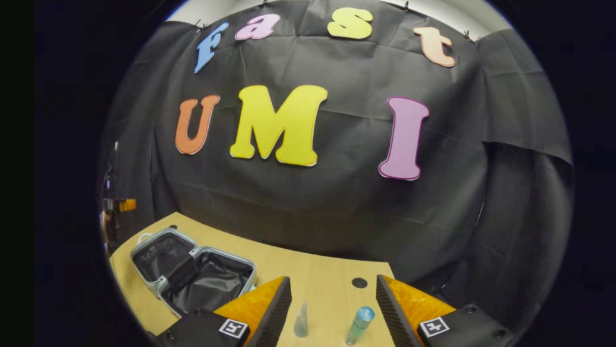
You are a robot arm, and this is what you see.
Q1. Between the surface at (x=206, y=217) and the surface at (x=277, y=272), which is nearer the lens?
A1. The surface at (x=277, y=272)

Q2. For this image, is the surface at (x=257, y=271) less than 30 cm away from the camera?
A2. Nope

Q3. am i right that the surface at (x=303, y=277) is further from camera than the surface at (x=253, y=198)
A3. Nope

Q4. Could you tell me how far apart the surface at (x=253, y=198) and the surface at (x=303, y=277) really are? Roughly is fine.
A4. Around 40 cm

